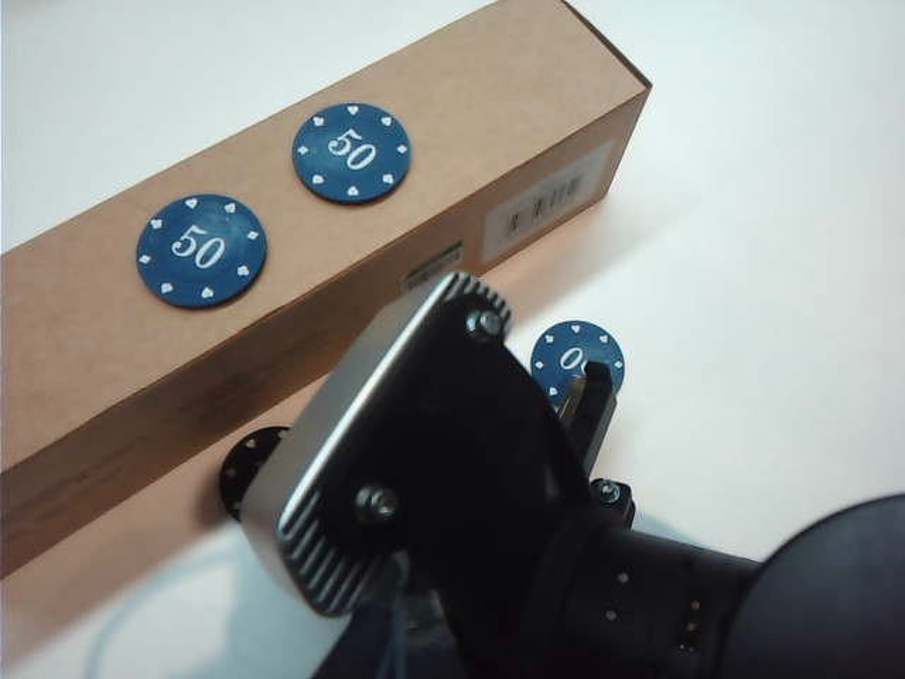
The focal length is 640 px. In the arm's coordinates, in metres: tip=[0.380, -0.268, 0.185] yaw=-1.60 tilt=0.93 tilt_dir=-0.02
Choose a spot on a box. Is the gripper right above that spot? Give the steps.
Box: pixel (516, 105)
Spot straight below the gripper: (439, 616)
Offset right in the image ≈ 0.024 m
Offset up in the image ≈ 0.165 m
Image right, in the arm's axes = (cos(yaw), sin(yaw)) = (cos(-1.60), sin(-1.60)) = (-0.029, -1.000)
Image up, in the arm's axes = (-sin(yaw), cos(yaw)) = (1.000, -0.029)
Move = offset right × image right + offset up × image up = 0.024 × (-0.029, -1.000) + 0.165 × (1.000, -0.029) = (0.164, -0.029) m
Target = tip + move = (0.380, -0.268) + (0.164, -0.029) = (0.544, -0.297) m
Length of the move = √(0.164² + (-0.029)²) = 0.167 m
Lined up (within 0.02 m)? 0.167 ≥ 0.02, so no
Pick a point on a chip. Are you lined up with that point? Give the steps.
Chip: pixel (349, 149)
Spot straight below the gripper: (439, 616)
Offset right in the image ≈ -0.032 m
Offset up in the image ≈ 0.141 m
Image right, in the arm's axes = (cos(yaw), sin(yaw)) = (cos(-1.60), sin(-1.60)) = (-0.029, -1.000)
Image up, in the arm's axes = (-sin(yaw), cos(yaw)) = (1.000, -0.029)
Move = offset right × image right + offset up × image up = -0.032 × (-0.029, -1.000) + 0.141 × (1.000, -0.029) = (0.142, 0.028) m
Target = tip + move = (0.380, -0.268) + (0.142, 0.028) = (0.522, -0.240) m
Length of the move = √(0.142² + 0.028²) = 0.145 m
Lined up (within 0.02 m)? 0.145 ≥ 0.02, so no
